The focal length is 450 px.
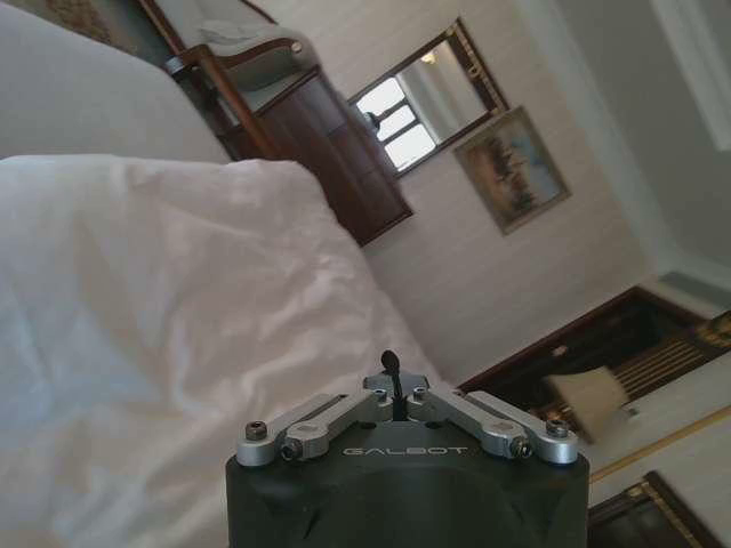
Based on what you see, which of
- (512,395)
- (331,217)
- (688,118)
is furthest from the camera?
(512,395)

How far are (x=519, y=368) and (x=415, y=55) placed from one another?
2593 millimetres

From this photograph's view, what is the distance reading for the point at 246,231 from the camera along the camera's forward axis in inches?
27.80

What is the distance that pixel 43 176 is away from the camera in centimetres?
33.0

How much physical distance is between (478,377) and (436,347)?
437 mm

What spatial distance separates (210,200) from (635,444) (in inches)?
103.97

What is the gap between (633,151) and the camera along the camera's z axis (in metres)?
3.311

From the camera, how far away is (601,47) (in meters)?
2.919

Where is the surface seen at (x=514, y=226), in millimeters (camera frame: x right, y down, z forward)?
(1172, -434, 3593)

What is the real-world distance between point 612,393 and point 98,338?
2698mm

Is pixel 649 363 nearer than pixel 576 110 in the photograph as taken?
Yes

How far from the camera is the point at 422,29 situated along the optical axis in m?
3.224

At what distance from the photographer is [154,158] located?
99.9cm

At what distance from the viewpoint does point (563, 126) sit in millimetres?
3393

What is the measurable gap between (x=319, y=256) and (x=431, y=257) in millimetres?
2632

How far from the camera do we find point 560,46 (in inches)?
126.47

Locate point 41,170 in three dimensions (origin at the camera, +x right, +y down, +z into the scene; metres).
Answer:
(-0.247, -0.084, 0.339)

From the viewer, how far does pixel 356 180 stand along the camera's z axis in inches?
119.99

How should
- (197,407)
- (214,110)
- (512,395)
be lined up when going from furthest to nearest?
(512,395)
(214,110)
(197,407)

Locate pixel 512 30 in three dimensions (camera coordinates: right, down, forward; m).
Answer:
(1.041, -1.809, 3.220)

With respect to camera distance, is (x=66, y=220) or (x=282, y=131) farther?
(x=282, y=131)

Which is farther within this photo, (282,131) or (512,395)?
(512,395)

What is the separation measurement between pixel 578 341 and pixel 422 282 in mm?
1375
